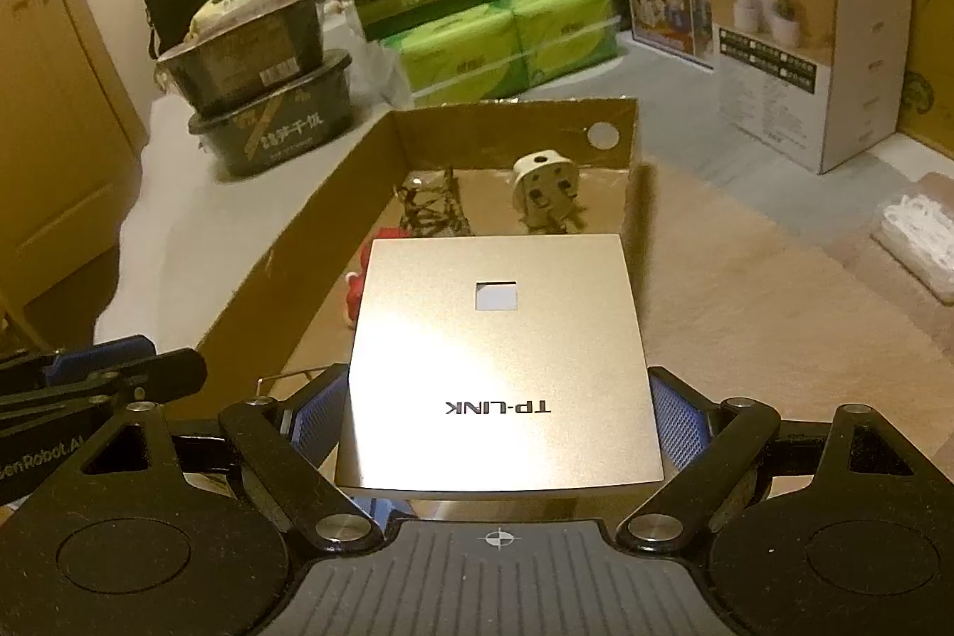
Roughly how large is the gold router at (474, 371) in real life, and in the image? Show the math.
True size ≈ 7.5 cm
Endpoints: (348, 375), (647, 366)
Apparent size = √((647 − 348)² + (375 − 366)²) = 299 px
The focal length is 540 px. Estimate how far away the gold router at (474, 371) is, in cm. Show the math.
Depth = focal length × true size / apparent size = 540 × 7.5 / 299 = 13.5 cm
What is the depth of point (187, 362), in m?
0.183
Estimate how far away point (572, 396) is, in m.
0.124
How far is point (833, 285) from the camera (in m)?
0.284
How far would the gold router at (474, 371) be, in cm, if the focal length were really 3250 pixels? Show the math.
Depth = focal length × true size / apparent size = 3250 × 7.5 / 299 = 81.5 cm
